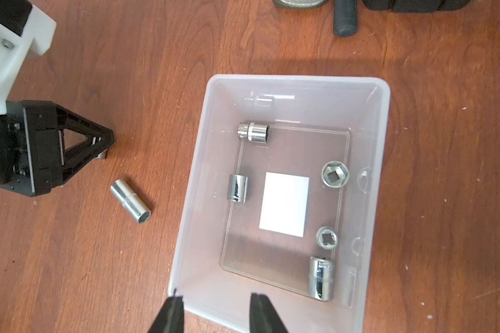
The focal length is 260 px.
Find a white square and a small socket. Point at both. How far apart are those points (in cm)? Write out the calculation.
White square: pixel (286, 188), depth ≈ 21.9 cm
Small socket: pixel (252, 131), depth ≈ 22.2 cm
Offset across the image ≈ 5.3 cm
Depth offset = 22.2 - 21.9 = 0.3 cm
Total distance = √(offset across the image² + depth offset²) = √(5.3² + 0.3²) = 5.3 cm
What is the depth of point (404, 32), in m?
0.211
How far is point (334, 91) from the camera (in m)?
0.160
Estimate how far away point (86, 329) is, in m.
0.271
